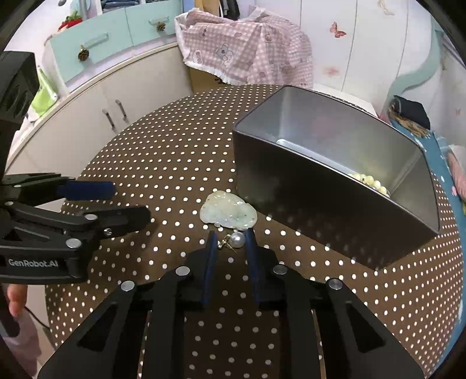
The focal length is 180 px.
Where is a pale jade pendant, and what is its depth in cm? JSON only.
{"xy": [229, 210], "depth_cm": 13.4}
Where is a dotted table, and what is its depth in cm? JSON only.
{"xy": [163, 163], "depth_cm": 18.4}
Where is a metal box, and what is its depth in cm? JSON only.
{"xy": [335, 187], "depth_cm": 7.8}
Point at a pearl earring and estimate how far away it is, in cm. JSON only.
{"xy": [236, 240], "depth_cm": 12.1}
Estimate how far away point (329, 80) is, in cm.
103.1
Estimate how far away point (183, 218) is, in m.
0.143
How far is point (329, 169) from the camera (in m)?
0.074
